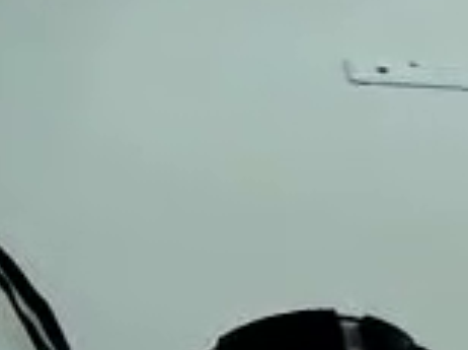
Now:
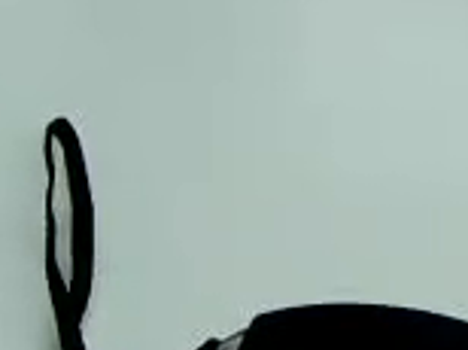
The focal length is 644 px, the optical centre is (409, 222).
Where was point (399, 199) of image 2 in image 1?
[255, 223]
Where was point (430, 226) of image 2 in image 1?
[283, 238]
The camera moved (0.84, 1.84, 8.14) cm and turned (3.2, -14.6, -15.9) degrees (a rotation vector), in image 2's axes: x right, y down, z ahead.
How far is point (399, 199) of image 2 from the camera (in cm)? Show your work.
In image 1: (255, 223)
Lens distortion: small
With the camera's turn undone = (255, 223) rotated by (-3.2, 14.6, 15.9) degrees = (420, 239)
Shift in y = 239 - 199 = 40 px
Pixels from centre = 239 - 222 = 17 px
Depth = (focal length × move down - pixels from centre × move ahead) / shift = (644 × 1.84 - 17 × 8.14) / 40 = (1184.96 - 138.38) / 40 = 1046.58 / 40 = 26.2 cm
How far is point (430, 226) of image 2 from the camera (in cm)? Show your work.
In image 1: (283, 238)
Lens distortion: small
With the camera's turn undone = (283, 238) rotated by (-3.2, 14.6, 15.9) degrees = (442, 261)
Shift in y = 261 - 226 = 35 px
Pixels from centre = 261 - 222 = 39 px
Depth = (focal length × move down - pixels from centre × move ahead) / shift = (644 × 1.84 - 39 × 8.14) / 35 = (1184.96 - 317.46) / 35 = 867.5 / 35 = 24.8 cm
